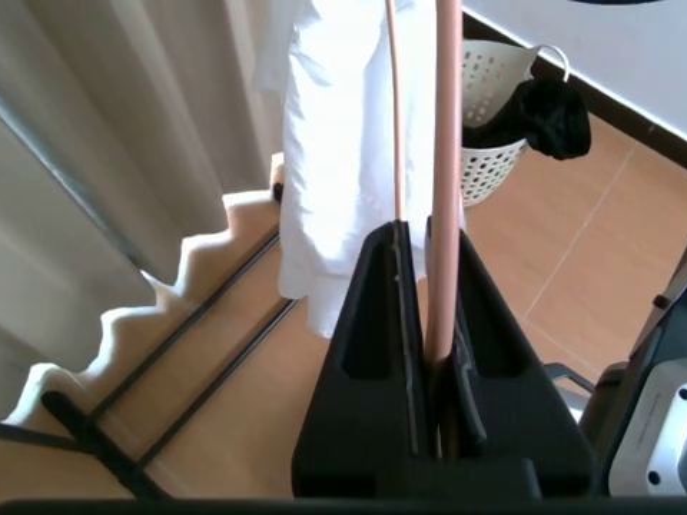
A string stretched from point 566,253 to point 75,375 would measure 132.7 cm.
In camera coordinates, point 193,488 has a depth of 103.4 cm.
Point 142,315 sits 122.8 cm from the camera.
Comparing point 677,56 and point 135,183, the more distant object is point 677,56.
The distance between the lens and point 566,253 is 130.4 cm.
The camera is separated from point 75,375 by 115.9 cm.
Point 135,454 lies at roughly 107.9 cm from the camera.
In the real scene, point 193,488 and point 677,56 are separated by 169.8 cm, point to point.
